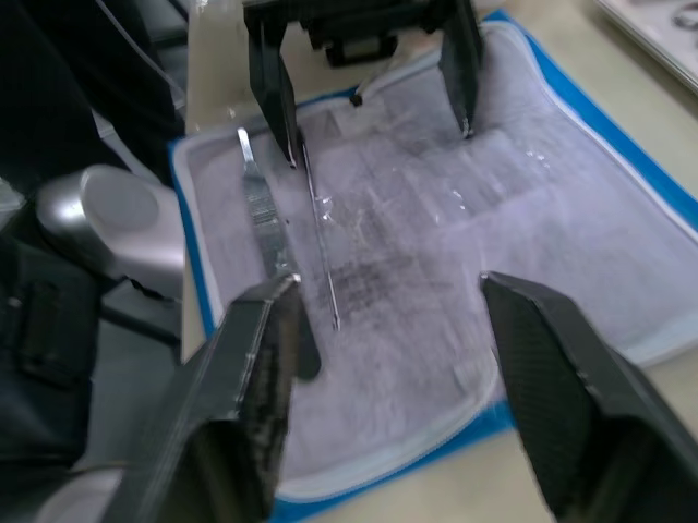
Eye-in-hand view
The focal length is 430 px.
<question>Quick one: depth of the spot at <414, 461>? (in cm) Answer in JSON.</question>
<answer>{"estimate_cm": 12.6}</answer>
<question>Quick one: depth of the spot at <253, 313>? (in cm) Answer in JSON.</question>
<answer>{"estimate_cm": 7.1}</answer>
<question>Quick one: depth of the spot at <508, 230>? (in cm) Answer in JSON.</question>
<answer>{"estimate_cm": 16.1}</answer>
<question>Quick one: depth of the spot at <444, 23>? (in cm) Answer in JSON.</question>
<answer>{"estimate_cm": 19.4}</answer>
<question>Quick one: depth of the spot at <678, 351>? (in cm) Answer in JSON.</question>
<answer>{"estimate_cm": 13.4}</answer>
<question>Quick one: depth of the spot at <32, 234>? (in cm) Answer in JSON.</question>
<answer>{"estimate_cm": 30.8}</answer>
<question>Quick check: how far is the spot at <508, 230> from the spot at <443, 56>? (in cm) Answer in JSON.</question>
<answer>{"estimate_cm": 9.1}</answer>
